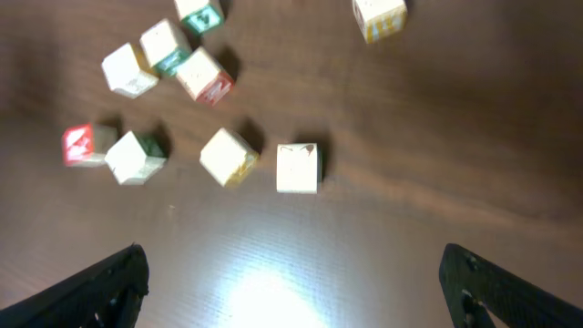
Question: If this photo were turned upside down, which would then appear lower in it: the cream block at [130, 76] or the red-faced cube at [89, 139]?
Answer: the cream block

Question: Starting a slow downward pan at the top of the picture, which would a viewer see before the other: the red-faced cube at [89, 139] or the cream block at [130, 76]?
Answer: the cream block

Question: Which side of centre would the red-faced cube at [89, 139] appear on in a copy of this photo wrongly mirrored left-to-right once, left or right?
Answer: right

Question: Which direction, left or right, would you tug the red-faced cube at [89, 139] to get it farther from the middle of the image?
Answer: left

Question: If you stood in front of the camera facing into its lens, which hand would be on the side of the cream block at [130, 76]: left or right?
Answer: right

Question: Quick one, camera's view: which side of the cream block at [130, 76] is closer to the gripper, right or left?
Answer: right

